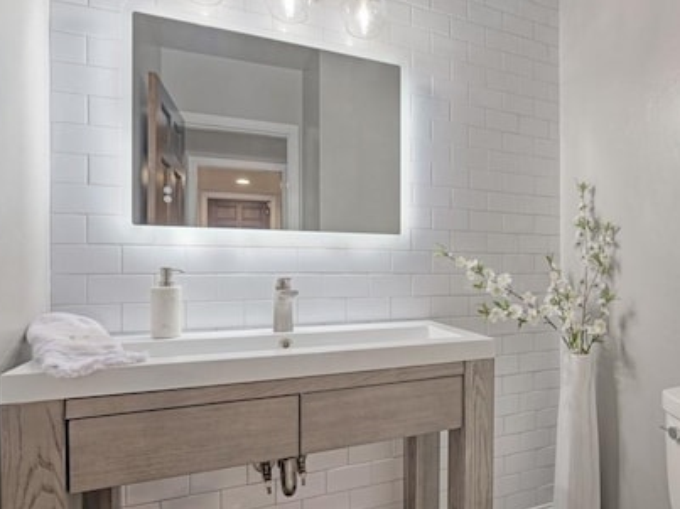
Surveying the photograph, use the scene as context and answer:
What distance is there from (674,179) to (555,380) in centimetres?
92

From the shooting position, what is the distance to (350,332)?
145cm

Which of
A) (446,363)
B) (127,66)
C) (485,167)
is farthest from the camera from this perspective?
(485,167)

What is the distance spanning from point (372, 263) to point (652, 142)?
3.38 feet

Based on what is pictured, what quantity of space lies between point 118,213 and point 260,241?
0.39 meters

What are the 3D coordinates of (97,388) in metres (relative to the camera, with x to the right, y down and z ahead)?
(-0.47, 0.26, 0.98)

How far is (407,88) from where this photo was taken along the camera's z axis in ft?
5.49

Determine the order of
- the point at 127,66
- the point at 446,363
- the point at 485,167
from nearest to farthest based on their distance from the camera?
the point at 446,363 < the point at 127,66 < the point at 485,167

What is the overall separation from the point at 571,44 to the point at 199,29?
141 cm

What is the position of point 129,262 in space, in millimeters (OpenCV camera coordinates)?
(-584, 24, 1422)

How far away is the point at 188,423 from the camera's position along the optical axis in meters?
1.03

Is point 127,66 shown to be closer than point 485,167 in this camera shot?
Yes

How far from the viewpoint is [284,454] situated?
3.51 feet

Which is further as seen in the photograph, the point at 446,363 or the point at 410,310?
the point at 410,310

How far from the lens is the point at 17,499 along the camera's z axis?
0.95 m

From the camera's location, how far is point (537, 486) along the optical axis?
1.77 metres

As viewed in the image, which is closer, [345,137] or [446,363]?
[446,363]

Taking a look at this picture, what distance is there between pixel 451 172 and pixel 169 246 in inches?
39.1

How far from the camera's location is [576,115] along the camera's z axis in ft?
5.82

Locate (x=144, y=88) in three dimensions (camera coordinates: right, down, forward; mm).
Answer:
(-553, -482, 1460)

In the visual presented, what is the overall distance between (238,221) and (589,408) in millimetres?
1342

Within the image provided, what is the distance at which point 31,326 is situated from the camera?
1197 millimetres

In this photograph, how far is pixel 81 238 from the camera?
1394 millimetres
